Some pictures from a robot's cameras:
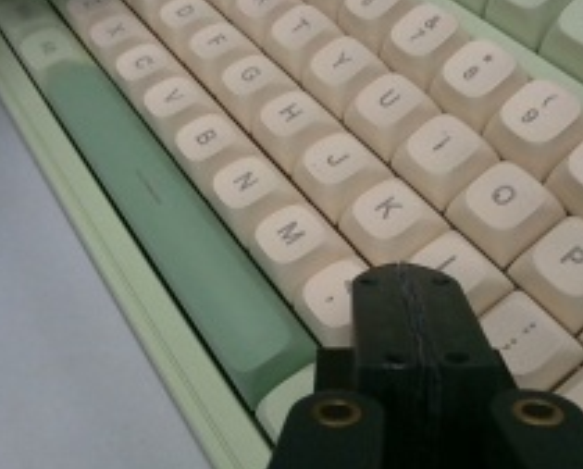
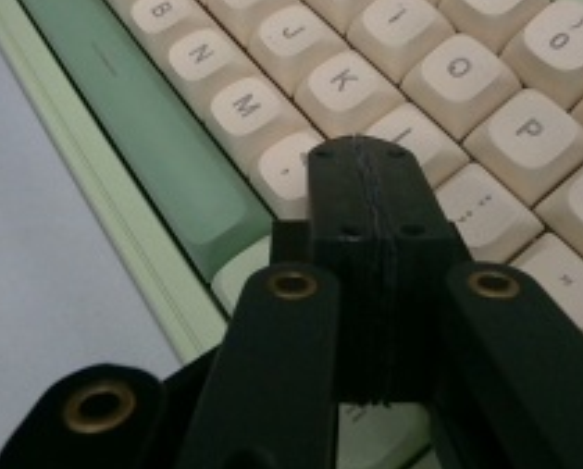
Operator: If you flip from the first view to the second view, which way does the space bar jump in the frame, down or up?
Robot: Up
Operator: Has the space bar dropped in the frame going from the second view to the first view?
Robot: Yes
